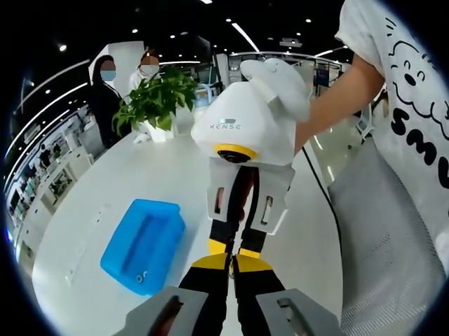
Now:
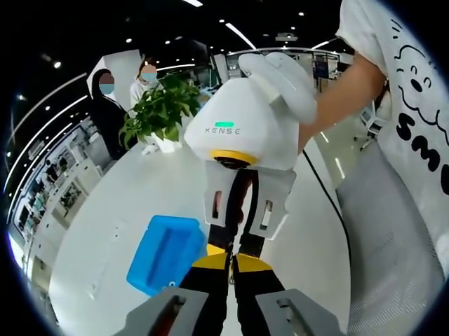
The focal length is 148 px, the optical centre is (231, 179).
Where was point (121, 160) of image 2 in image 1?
[113, 148]
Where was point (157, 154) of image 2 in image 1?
[148, 143]
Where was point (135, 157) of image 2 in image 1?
[126, 145]
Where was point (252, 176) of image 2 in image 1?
moved
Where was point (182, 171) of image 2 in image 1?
[171, 160]
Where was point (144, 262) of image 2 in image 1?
[120, 247]
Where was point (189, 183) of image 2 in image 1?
[176, 171]
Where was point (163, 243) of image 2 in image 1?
[142, 229]
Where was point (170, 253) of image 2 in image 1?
[148, 240]
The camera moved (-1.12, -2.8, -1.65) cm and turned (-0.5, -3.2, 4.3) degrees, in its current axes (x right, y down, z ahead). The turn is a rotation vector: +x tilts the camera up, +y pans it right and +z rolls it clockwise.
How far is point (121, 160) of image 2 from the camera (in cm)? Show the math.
In image 1: (113, 148)
Lens distortion: too large to triangulate
Depth by eye ≈ 76.7 cm
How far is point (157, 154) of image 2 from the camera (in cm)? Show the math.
In image 1: (148, 143)
Lens distortion: too large to triangulate
Depth by eye ≈ 66.5 cm
